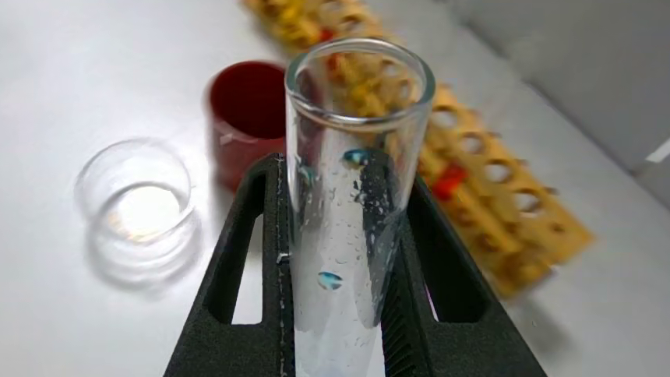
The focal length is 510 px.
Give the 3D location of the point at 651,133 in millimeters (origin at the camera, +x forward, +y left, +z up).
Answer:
(500, -293, 51)

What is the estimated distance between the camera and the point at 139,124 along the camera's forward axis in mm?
443

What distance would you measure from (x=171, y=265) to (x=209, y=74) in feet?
0.68

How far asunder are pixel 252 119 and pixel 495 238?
8.98 inches

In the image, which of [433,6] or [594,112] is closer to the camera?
[594,112]

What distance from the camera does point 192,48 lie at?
507 millimetres

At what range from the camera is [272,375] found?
7.9 cm

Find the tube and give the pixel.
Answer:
(349,215)

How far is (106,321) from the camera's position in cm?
34.7

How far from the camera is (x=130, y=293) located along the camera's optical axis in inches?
14.25

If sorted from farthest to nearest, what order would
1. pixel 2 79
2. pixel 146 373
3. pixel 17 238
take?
pixel 2 79 → pixel 17 238 → pixel 146 373

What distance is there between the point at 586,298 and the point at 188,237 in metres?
0.34

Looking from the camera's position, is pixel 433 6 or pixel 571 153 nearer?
pixel 571 153

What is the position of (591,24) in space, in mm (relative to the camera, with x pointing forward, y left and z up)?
(502, -241, 155)

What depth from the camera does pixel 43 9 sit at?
1.612ft

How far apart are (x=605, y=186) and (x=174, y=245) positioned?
41.3 centimetres

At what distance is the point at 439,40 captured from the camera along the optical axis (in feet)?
1.94

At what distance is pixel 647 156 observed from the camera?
1.685 feet
